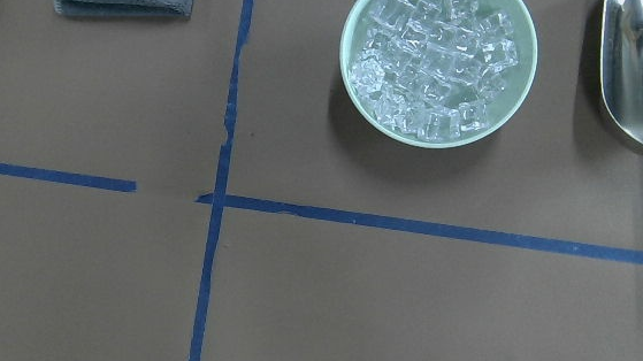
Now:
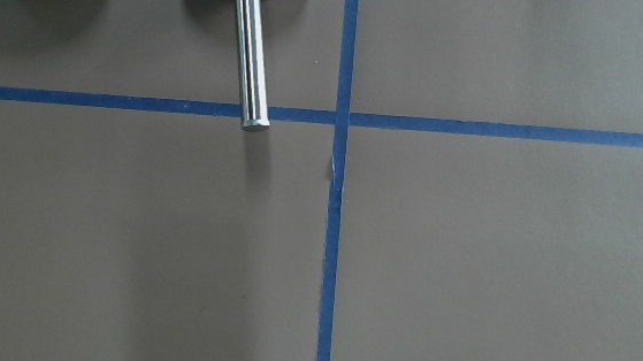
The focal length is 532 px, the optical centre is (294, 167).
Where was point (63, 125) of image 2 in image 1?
[451, 259]
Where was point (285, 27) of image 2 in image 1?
out of view
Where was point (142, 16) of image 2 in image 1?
[532, 157]
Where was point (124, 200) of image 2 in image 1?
[511, 337]
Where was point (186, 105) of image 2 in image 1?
[576, 247]
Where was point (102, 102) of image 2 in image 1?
[490, 239]
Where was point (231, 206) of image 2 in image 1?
[621, 351]
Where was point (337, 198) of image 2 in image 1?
out of view
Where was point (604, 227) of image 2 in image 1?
out of view
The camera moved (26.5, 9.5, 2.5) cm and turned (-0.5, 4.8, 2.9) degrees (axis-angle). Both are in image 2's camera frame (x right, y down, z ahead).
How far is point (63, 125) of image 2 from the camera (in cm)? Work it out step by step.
Match in image 1: (451, 259)
Lens distortion: small
Corrected for the turn = (451, 259) rotated by (0.5, -4.8, -2.9) degrees = (408, 246)
Disparity in x = 408 - 63 = 345 px
Pixels from centre = 408 - 294 = 114 px
Depth = (focal length · move right - pixels from centre · move ahead) / disparity = (532 · 26.5 - 114 · 2.5) / 345 = (14098 - 285) / 345 = 13813 / 345 = 40.0 cm
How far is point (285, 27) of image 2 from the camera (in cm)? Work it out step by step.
Match in image 1: out of view, so can't triangulate
Depth by eye ≈ 40.0 cm
